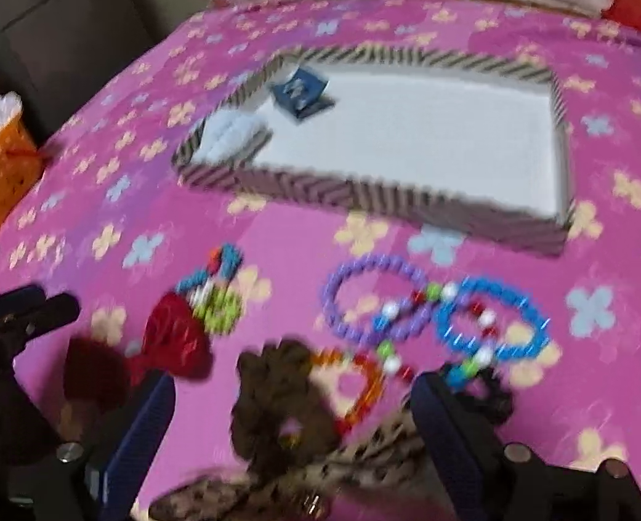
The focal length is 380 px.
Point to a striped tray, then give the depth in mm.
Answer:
[356, 196], 259 mm

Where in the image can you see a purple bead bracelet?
(369, 298)

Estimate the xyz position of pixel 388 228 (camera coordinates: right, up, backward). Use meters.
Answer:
(0.048, 0.023, -0.264)

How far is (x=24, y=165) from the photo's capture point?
0.47 meters

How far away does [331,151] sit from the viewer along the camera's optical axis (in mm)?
331

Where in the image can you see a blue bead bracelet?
(492,316)

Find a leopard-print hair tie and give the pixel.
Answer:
(276,489)

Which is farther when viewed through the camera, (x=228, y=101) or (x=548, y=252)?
(x=228, y=101)

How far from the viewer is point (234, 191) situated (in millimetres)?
320

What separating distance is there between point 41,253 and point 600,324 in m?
0.54

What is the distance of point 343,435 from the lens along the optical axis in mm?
182

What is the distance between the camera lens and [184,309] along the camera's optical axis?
8.96 inches

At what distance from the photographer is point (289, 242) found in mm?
277

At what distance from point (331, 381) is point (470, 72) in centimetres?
34.5

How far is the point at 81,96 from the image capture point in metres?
1.09

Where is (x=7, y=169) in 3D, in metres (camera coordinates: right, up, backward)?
(-0.500, 0.156, -0.439)

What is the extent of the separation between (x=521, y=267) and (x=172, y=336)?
22.8cm

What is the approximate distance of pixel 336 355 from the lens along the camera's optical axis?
210 millimetres

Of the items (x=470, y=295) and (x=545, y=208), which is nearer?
(x=470, y=295)

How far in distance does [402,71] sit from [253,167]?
23.2 cm

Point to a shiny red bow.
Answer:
[175, 341]

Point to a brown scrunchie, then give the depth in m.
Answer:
[282,409], 0.171 m

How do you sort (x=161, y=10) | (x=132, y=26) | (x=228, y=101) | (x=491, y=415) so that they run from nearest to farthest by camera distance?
(x=491, y=415), (x=228, y=101), (x=132, y=26), (x=161, y=10)
